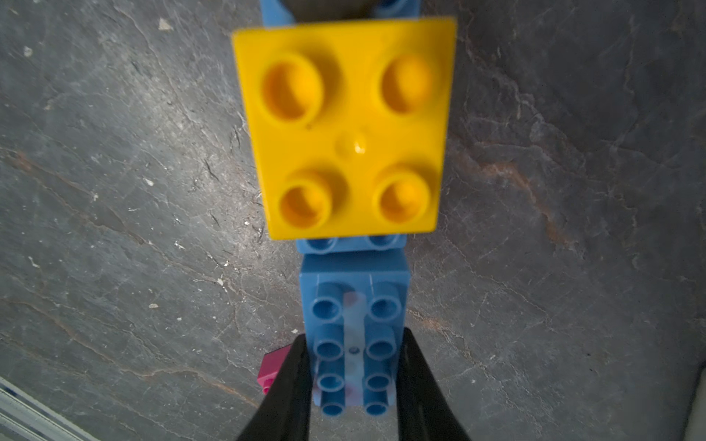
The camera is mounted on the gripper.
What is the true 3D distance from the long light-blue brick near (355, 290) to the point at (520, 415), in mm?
277 mm

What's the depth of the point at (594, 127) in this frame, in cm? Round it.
13 cm

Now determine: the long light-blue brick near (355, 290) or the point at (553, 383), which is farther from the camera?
The point at (553, 383)

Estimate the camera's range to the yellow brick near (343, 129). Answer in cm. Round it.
4 cm

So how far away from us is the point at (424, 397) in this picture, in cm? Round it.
6 cm

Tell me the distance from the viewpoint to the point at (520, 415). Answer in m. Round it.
0.23 m

